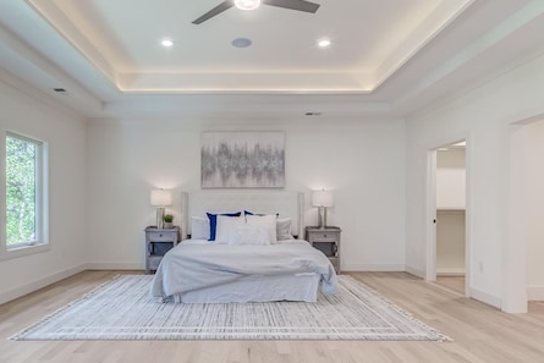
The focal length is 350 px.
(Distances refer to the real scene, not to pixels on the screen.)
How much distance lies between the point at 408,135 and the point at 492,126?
78.4 inches

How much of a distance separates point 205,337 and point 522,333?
270cm

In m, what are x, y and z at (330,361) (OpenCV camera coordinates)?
(0.41, 1.27, 2.44)

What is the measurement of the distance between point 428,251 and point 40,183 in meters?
5.60

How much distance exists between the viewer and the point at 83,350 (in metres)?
2.45

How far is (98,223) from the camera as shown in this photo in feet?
18.9

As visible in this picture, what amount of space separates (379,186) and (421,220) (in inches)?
36.8

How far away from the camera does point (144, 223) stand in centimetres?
583

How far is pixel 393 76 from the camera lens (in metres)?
4.51

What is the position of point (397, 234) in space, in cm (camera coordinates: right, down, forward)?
(211, 91, 617)

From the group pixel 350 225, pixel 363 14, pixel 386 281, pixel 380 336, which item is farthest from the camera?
pixel 350 225

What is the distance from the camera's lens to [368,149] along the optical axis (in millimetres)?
6257

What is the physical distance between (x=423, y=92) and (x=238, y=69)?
240cm

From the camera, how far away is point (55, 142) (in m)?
4.91

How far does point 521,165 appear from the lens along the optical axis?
388 cm

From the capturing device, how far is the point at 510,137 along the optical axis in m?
3.92

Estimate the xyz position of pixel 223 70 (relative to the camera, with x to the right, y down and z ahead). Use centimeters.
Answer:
(-69, -151, 495)

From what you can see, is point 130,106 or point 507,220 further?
point 130,106

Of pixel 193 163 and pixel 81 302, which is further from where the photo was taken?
pixel 193 163

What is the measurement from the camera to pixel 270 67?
4911 millimetres

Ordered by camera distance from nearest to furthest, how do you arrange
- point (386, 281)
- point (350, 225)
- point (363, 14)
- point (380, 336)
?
point (380, 336)
point (363, 14)
point (386, 281)
point (350, 225)

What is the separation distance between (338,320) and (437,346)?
0.84 metres

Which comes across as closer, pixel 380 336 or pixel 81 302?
pixel 380 336
